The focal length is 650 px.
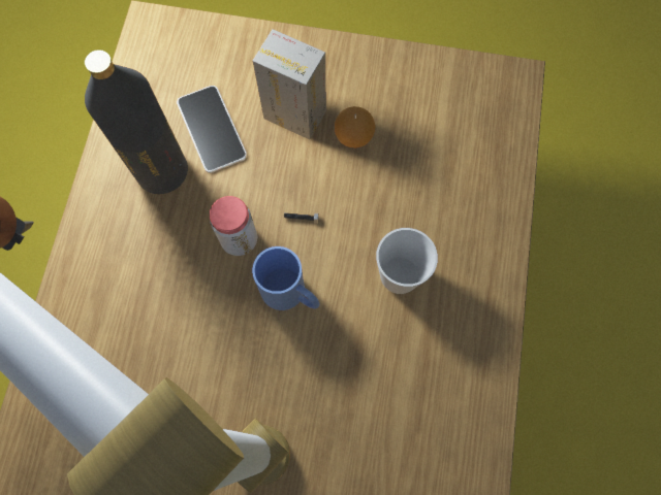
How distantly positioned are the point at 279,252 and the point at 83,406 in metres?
0.585

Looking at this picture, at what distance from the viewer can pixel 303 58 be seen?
943 millimetres

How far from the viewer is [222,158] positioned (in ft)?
3.521

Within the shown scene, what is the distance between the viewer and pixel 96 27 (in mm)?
1874

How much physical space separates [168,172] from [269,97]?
19.7 cm

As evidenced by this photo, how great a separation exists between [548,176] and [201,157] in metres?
1.035

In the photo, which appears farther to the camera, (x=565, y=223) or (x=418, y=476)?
(x=565, y=223)

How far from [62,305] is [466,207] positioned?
0.659 metres

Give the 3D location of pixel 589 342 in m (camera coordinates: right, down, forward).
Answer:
(0.638, 0.236, 1.594)

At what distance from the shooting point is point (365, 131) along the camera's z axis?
1039 millimetres

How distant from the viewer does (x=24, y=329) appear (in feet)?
1.370

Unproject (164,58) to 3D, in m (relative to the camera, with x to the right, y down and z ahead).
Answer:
(-0.293, -0.335, 1.142)

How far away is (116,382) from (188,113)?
2.609 ft

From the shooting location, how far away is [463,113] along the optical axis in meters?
1.109

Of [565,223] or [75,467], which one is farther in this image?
[565,223]

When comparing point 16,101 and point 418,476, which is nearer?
point 418,476

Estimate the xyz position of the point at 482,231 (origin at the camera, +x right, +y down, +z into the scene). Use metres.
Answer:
(0.246, -0.026, 1.043)

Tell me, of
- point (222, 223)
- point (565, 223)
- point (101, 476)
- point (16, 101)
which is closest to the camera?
point (101, 476)

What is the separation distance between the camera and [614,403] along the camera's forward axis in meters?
1.549

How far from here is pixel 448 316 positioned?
100.0 centimetres

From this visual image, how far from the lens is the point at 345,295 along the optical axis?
3.314 ft

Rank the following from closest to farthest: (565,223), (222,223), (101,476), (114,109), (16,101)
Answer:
1. (101,476)
2. (114,109)
3. (222,223)
4. (565,223)
5. (16,101)

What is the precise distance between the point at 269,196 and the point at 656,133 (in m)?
1.243
